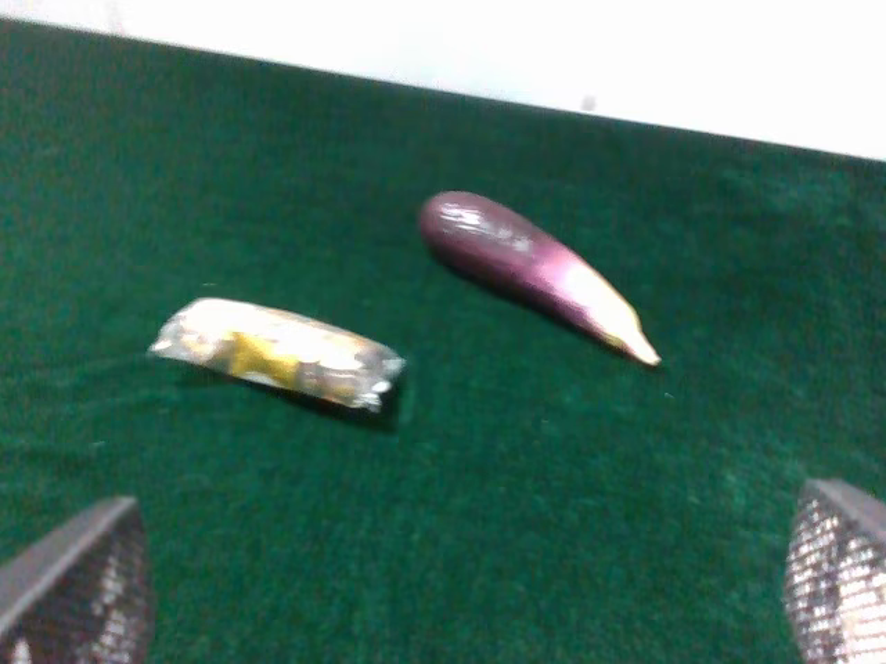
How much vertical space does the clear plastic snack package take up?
It stands 0.033 metres high.

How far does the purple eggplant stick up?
I'd say 0.042 metres.

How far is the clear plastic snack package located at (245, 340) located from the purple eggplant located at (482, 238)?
Roughly 0.153 metres.

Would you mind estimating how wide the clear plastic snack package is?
Probably around 0.043 metres.

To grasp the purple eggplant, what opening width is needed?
It's about 0.039 metres across.

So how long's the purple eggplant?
That's around 0.149 metres.

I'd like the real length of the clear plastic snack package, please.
close to 0.133 metres

